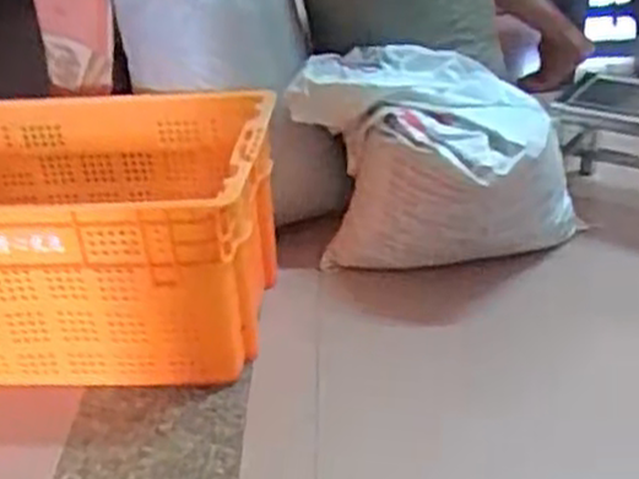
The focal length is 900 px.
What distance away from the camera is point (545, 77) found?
2.36 m

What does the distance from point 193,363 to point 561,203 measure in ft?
2.31

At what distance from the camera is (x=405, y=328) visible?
1763 mm

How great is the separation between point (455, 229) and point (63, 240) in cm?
62.7

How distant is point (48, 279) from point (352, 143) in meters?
0.56

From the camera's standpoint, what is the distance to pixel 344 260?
1595 mm

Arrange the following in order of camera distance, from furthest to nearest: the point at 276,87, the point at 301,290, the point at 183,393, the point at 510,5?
the point at 510,5, the point at 301,290, the point at 276,87, the point at 183,393

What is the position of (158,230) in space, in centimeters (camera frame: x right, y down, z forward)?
(-20.6, -1.1, 115.9)

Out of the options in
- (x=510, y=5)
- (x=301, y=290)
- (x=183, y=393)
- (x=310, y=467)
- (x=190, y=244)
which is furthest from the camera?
(x=510, y=5)

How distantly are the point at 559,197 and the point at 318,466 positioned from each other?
799mm

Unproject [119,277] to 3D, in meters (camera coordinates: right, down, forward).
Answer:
(-0.271, 0.051, 1.222)

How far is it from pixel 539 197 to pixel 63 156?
2.662 ft

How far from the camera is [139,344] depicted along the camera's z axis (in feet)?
4.23

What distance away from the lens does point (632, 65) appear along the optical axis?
2.51 m

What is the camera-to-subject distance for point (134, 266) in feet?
3.94

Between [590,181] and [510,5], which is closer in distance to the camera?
[590,181]

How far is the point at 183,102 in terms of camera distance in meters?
1.47

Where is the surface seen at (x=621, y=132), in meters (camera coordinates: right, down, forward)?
(0.550, -0.195, 1.635)

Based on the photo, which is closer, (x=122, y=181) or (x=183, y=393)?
(x=183, y=393)

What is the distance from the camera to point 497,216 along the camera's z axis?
4.788 ft

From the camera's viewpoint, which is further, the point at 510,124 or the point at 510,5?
the point at 510,5

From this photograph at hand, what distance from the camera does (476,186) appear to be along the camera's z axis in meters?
1.39

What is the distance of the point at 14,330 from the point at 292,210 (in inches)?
22.71
